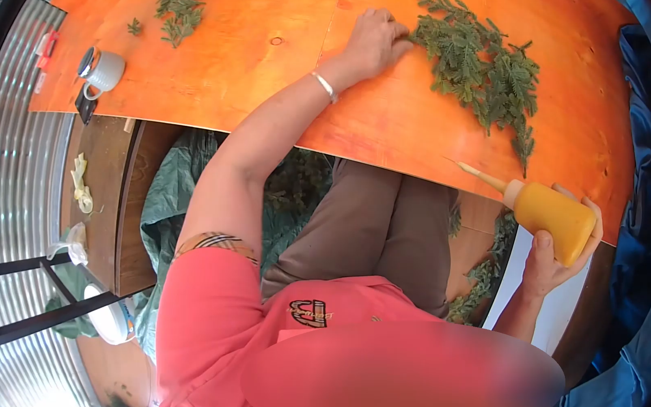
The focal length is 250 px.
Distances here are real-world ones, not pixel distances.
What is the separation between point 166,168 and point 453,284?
98.4 centimetres

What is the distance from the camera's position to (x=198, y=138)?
53.9 cm

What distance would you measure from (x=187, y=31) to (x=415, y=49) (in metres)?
0.431

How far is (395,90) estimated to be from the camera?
1.071 feet

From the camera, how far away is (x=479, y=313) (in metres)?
0.740

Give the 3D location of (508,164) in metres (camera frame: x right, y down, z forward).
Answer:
(0.283, -0.058, 0.310)

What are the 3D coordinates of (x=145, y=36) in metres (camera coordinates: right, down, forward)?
(-0.447, -0.415, 0.396)

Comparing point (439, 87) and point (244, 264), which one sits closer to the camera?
point (244, 264)

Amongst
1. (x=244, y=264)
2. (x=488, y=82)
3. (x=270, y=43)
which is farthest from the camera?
(x=270, y=43)

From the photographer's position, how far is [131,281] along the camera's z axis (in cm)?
47.0

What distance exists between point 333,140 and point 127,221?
1.618 feet

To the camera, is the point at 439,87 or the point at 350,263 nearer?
the point at 439,87

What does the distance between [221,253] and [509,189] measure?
0.276 m

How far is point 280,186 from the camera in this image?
0.756 m

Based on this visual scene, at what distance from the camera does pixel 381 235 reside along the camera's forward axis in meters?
0.408

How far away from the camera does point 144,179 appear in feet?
1.549

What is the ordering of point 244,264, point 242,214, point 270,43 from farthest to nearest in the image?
point 270,43 → point 242,214 → point 244,264

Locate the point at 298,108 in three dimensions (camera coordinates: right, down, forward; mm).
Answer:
(-31, -109, 275)

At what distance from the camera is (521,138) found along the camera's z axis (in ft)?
0.900

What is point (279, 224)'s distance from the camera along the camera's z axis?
0.734 m

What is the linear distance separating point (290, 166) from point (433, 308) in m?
0.606

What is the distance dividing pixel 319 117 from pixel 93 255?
2.254 ft

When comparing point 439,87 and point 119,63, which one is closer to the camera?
point 439,87
